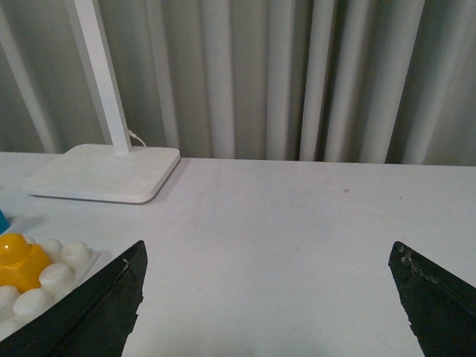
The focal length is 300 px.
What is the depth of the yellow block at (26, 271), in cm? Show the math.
Real span: about 4.7 cm
Opposite edges: (26, 239), (26, 291)
Apparent span = 291 - 239 = 52 px
Distance from the camera = focal length * real span / apparent span = 300 * 4.7 / 52 = 27.1 cm
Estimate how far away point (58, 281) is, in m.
0.275
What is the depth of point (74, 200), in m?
0.436
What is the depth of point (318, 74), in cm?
48.4
